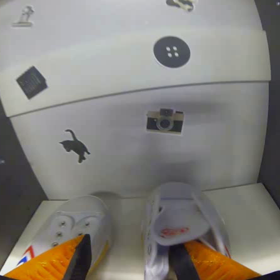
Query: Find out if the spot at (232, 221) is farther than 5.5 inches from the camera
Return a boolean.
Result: True
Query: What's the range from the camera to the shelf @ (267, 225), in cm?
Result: 18.1 centimeters.
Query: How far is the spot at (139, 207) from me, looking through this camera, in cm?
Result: 25.3 centimeters.
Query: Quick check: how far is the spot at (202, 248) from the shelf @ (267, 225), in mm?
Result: 131 millimeters.
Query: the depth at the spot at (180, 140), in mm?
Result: 243 millimeters.
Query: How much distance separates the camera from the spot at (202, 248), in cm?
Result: 11.1 centimeters.
